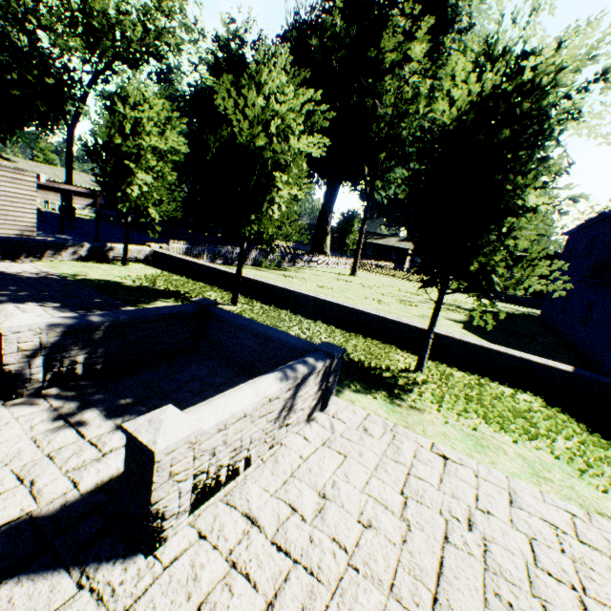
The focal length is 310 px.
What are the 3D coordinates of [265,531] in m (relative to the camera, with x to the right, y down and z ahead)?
(-0.38, 2.18, 2.95)

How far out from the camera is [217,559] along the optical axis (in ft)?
8.58

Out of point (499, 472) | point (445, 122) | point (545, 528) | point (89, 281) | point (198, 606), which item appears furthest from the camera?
point (89, 281)

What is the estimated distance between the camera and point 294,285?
17.8m

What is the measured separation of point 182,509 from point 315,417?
2575mm

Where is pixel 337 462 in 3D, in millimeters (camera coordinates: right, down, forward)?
(424, 2084, 4055)

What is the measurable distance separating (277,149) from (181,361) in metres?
6.04

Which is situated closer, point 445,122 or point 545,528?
point 545,528

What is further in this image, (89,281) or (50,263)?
(50,263)

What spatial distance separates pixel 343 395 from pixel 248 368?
1917 millimetres

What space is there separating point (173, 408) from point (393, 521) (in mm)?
2640

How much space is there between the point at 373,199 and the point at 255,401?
7477 cm

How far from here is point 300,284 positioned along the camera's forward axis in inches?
731

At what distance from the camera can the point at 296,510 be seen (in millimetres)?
3234

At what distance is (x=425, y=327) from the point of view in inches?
373

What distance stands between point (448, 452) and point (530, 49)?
8220mm

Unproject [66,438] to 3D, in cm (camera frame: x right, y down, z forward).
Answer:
(-282, 157, 360)

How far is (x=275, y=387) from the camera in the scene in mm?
3721

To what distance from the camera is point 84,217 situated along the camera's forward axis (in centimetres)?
4297

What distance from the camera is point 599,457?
5.34 m

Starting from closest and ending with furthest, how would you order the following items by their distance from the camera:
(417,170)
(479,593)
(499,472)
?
(479,593) < (499,472) < (417,170)

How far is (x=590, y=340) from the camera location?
1342 cm

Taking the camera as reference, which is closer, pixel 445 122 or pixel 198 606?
pixel 198 606
